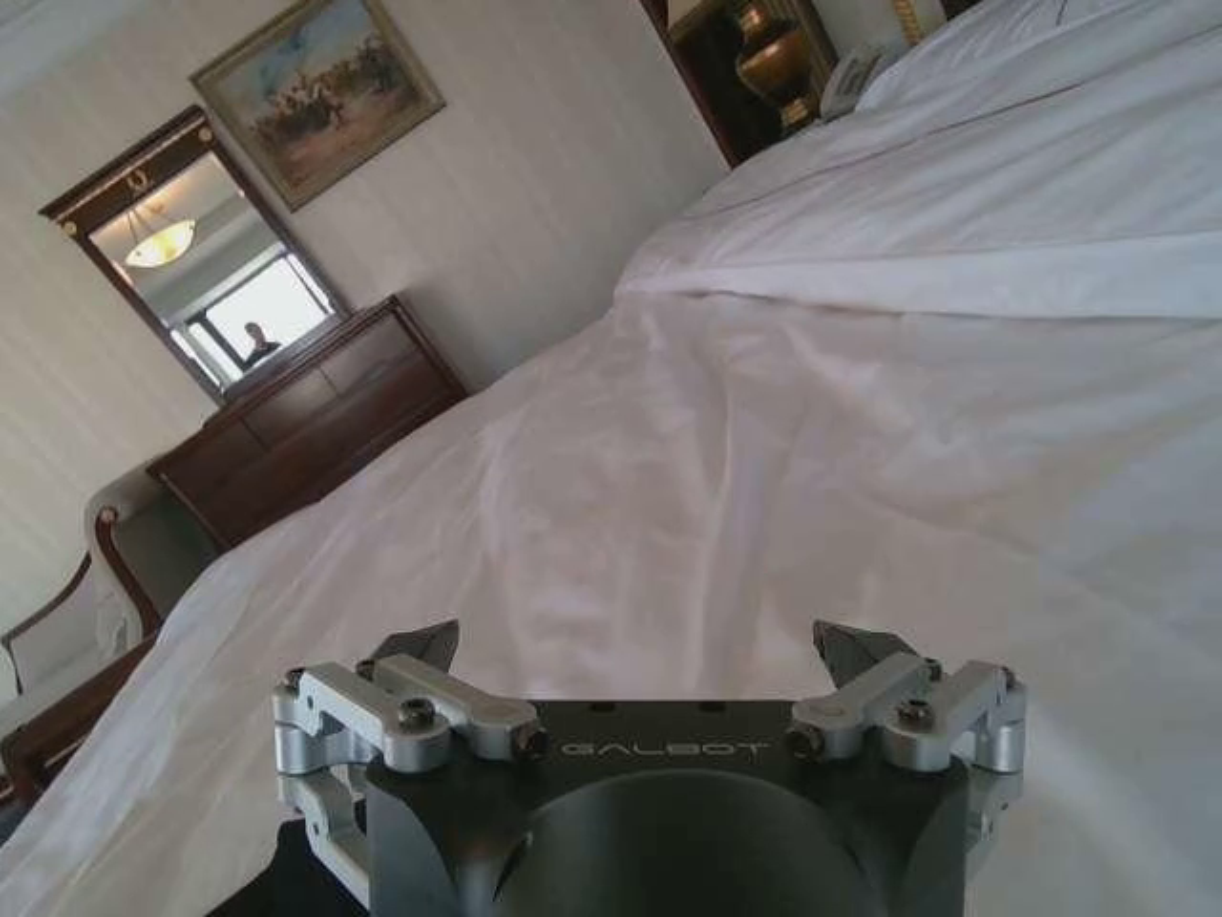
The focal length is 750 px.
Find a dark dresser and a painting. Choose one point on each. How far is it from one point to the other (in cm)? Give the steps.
Dark dresser: at (371, 381), depth ≈ 291.3 cm
Painting: at (325, 86), depth ≈ 304.5 cm
Gap across the image ≈ 124.8 cm
Depth gap = 304.5 - 291.3 = 13.2 cm
Distance = √(gap across the image² + depth gap²) = √(124.8² + 13.2²) = 125.5 cm
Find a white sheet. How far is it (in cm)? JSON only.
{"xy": [732, 467], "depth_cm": 55.0}
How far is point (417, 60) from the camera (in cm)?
309.0
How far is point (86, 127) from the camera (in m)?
2.923
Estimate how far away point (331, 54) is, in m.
3.019
